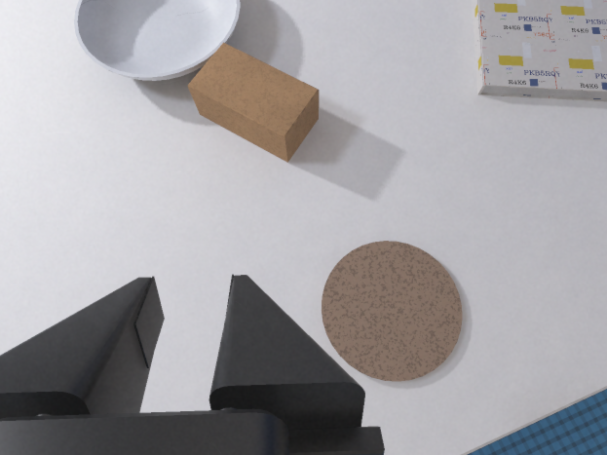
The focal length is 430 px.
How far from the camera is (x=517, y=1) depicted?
1.251ft

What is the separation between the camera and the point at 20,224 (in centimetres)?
33.6

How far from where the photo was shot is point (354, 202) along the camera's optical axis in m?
0.335

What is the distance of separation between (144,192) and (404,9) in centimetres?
28.7

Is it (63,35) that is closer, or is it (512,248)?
(512,248)

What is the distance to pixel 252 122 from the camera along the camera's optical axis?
1.048ft

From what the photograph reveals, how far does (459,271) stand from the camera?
0.315 m

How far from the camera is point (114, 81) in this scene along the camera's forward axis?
1.245 ft

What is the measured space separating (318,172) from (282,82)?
0.074 meters

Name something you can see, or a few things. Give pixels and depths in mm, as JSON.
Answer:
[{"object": "box", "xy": [255, 101], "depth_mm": 321}, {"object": "coaster", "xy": [392, 311], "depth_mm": 302}, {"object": "bowl", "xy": [154, 32], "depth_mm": 392}, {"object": "book", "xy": [545, 46], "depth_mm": 364}]

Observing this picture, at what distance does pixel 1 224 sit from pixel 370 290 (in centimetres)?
29.0

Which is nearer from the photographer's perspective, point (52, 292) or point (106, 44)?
point (52, 292)

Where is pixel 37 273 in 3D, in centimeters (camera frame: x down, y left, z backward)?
(3.4, 20.0, -32.2)

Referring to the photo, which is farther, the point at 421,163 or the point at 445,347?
the point at 421,163

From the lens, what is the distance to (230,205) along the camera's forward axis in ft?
1.106

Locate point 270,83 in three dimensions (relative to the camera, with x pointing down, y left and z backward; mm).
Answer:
(-110, 25, -327)

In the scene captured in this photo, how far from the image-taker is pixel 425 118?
359 millimetres

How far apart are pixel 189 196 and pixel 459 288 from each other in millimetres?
217
